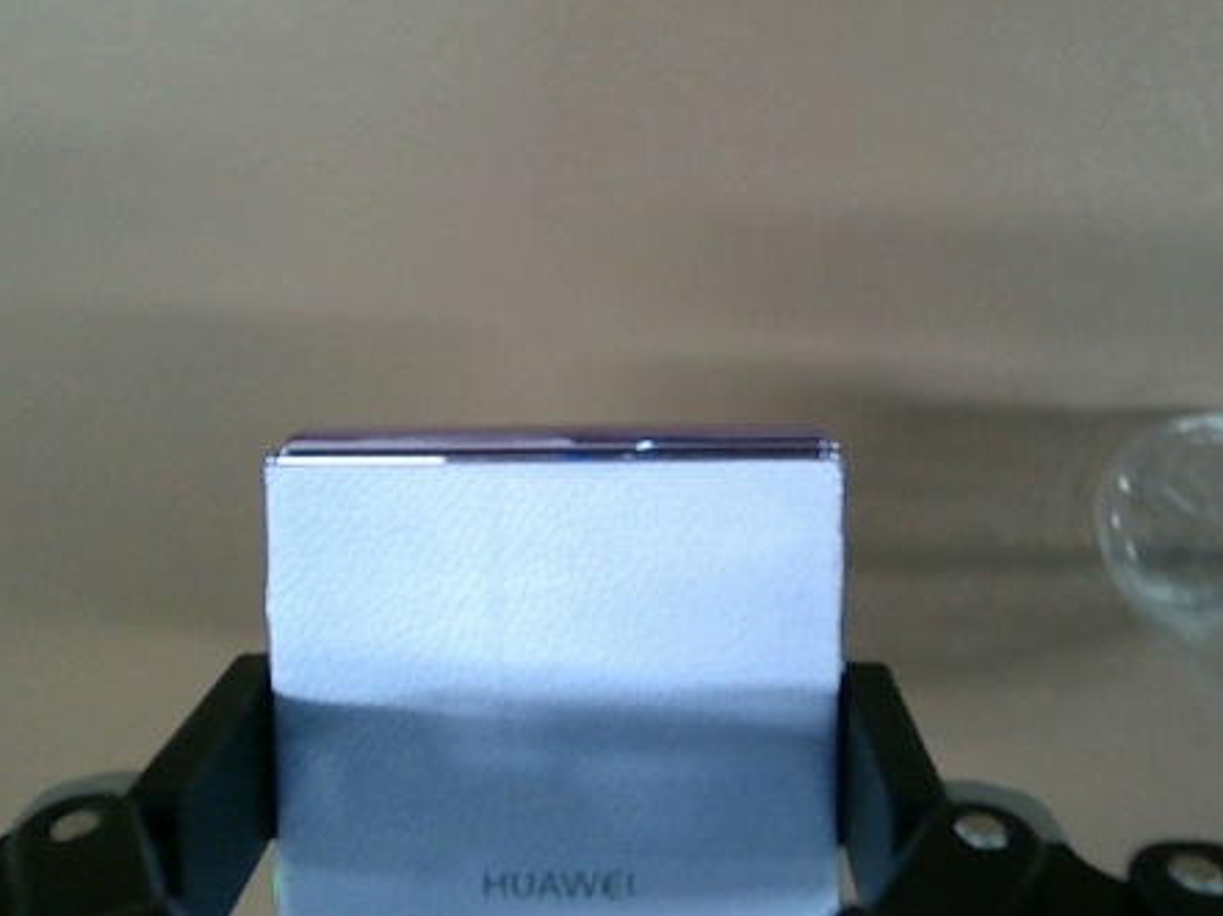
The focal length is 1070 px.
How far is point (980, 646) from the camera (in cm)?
30.6
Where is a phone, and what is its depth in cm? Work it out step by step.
Position in the image: (554, 646)
Edge pixels: (278, 700), (837, 700)
Size in the image = 837 - 278 = 559 px
Actual size ≈ 7.3 cm
Depth = focal length · actual size / size in the image = 1070 · 7.3 / 559 = 14.0 cm
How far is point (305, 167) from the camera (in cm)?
27.8
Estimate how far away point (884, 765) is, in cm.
12.2
